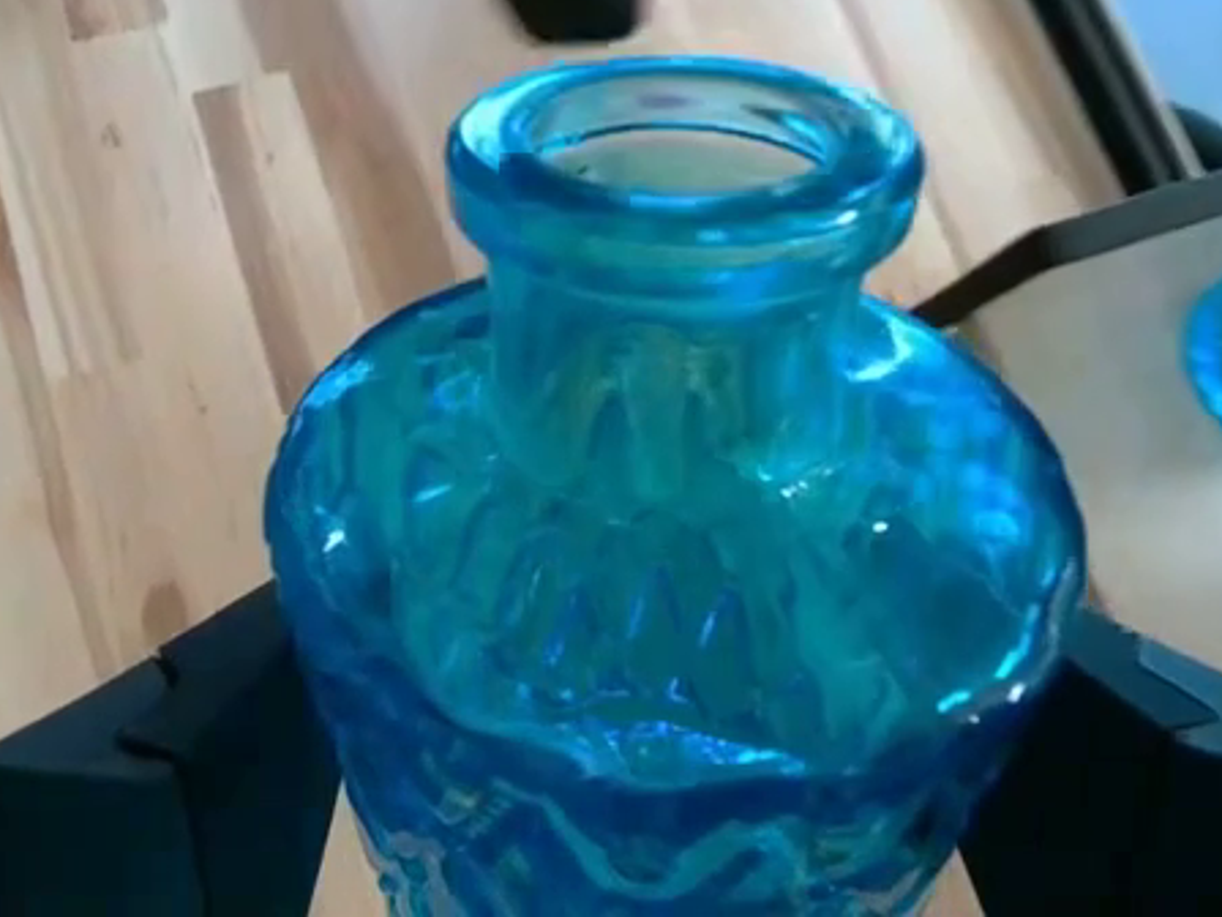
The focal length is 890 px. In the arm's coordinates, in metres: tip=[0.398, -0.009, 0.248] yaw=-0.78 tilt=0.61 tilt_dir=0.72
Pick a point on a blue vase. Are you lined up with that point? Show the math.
Blue vase: at (675, 590)
Where the gripper would land if lowered straight down: (624, 574)
Offset right in the picture ≈ -0.003 m
Offset up in the picture ≈ -0.006 m
Picture right, in the arm's axes = (cos(yaw), sin(yaw)) = (cos(-0.78), sin(-0.78)) = (0.711, -0.703)
Picture up, in the arm's axes = (-sin(yaw), cos(yaw)) = (0.703, 0.711)
Move = offset right × picture right + offset up × picture up = -0.003 × (0.711, -0.703) + (-0.006) × (0.703, 0.711) = (-0.006, -0.002) m
New position = tip + move = (0.398, -0.009) + (-0.006, -0.002) = (0.392, -0.011) m
Distance to move = √((-0.006)² + (-0.002)²) = 0.006 m
Lined up (within 0.02 m)? 0.006 < 0.02, so yes
